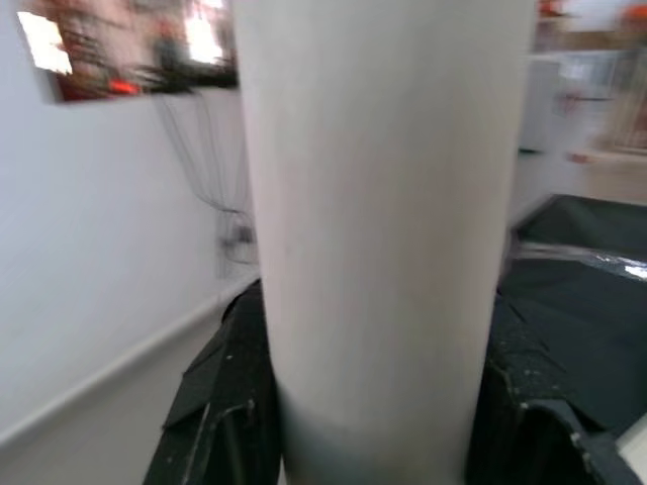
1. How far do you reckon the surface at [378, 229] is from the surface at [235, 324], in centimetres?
about 3.4 centimeters
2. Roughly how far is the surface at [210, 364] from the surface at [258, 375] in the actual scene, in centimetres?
about 0.9 centimeters
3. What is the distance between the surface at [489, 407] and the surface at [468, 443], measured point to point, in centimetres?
about 0.9 centimeters
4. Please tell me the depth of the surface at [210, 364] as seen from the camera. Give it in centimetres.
about 6.5 centimeters
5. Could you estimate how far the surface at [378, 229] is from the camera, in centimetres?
about 5.4 centimeters
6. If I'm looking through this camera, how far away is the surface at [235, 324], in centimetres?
about 7.2 centimeters
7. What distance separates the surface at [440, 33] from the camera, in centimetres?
about 4.8 centimeters
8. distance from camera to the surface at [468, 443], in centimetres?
about 6.7 centimeters
